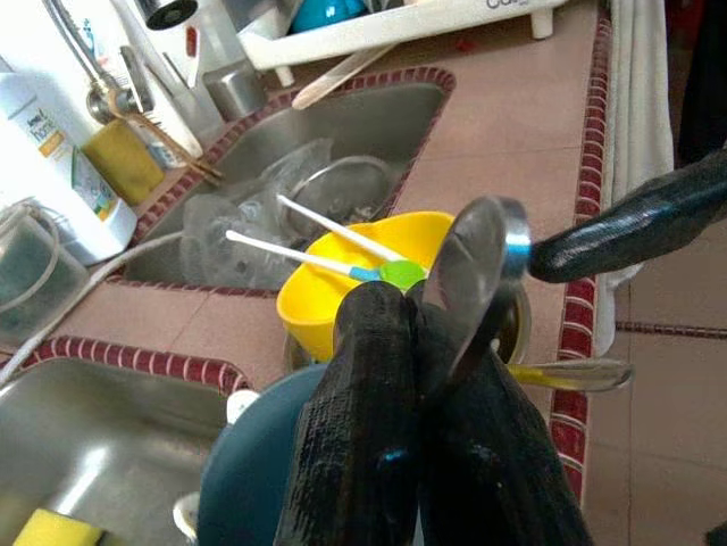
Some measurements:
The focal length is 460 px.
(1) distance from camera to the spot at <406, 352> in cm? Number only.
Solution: 7.2
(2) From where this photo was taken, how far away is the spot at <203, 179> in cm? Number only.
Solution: 64.2
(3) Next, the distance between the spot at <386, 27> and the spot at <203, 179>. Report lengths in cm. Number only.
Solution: 32.2
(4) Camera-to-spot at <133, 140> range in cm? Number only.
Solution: 60.4
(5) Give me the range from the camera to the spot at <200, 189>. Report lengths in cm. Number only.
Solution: 63.4
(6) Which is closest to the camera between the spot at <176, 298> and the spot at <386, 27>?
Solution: spot at <176, 298>
